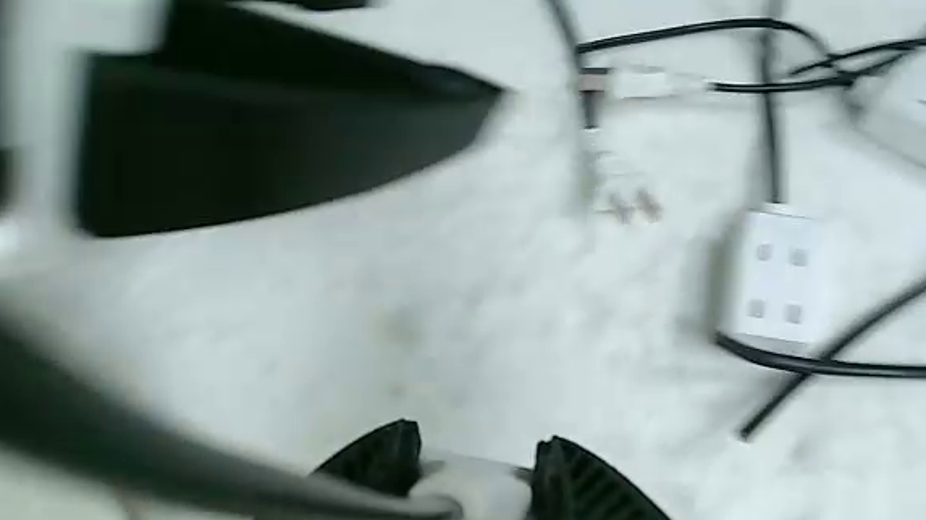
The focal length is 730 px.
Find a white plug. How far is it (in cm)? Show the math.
Location: (776, 272)
Opposite edges: (727, 273), (828, 284)
Span in pixels = √((828 - 727)² + (284 - 273)²) = 102 px
Physical span ≈ 3.4 cm
Distance from the camera = focal length × physical span / span in pixels = 730 × 3.4 / 102 = 24.3 cm
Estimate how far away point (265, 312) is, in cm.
29.6
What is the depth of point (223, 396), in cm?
28.1
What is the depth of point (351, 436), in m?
0.27
